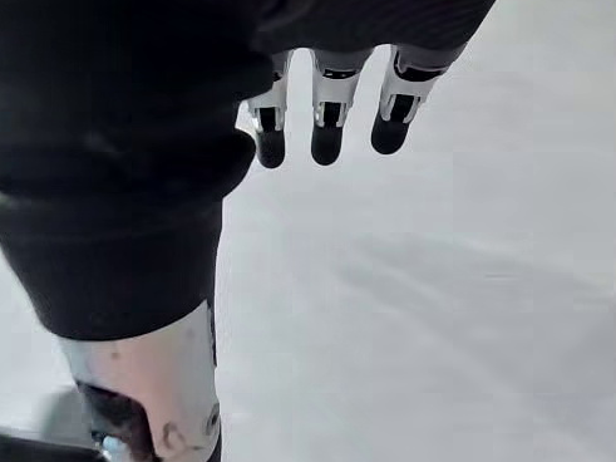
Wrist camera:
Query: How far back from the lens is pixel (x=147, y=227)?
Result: About 2.2 inches.
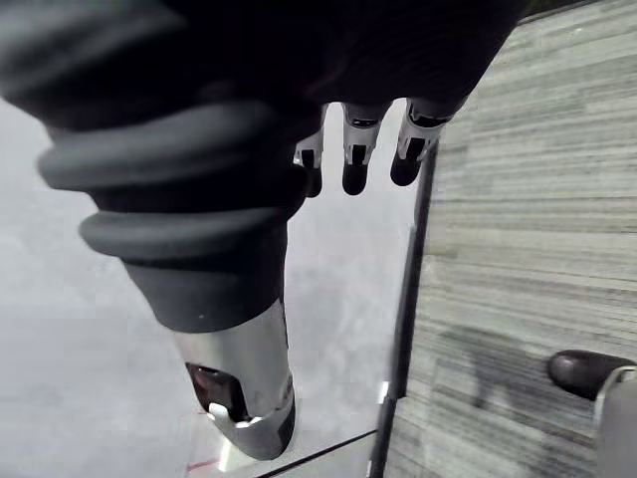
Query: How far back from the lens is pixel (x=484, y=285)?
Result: About 22.6 inches.
